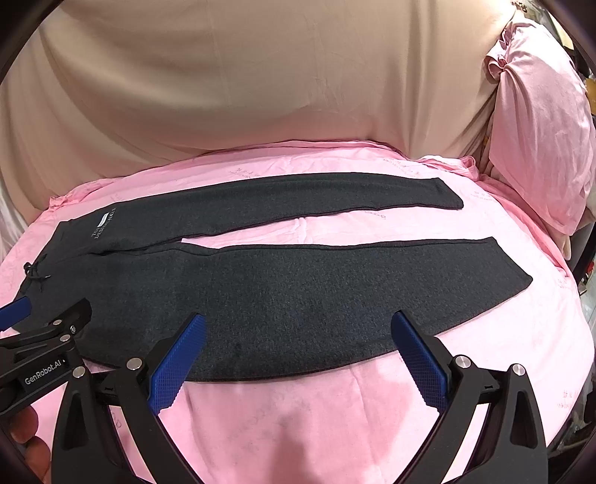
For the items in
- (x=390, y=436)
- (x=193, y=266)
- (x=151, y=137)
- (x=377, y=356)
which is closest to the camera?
(x=390, y=436)

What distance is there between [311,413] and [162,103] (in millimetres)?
545

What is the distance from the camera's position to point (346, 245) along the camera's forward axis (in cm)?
30.0

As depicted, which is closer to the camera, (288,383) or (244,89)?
(288,383)

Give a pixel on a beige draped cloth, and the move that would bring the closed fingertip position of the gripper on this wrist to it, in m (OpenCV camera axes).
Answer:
[261,86], offset (-0.072, -0.353, 0.234)

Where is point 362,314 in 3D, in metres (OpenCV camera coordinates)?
(0.063, 0.063, 0.217)

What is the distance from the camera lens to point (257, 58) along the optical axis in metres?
0.310

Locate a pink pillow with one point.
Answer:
(540, 123)

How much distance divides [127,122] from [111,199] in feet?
0.682

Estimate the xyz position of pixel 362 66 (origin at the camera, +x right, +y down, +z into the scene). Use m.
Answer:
(0.132, -0.376, 0.351)

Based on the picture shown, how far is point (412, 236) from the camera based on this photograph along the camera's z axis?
314 mm

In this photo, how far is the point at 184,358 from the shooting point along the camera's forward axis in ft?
0.274

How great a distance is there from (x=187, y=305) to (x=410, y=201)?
1.270 feet

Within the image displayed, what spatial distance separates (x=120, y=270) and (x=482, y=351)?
17.70 inches

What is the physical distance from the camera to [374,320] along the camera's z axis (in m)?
0.213

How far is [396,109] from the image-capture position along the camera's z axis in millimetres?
438

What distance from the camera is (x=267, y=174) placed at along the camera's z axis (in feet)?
1.544

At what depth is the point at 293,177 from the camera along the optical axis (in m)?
0.420

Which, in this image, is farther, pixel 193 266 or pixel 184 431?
pixel 193 266
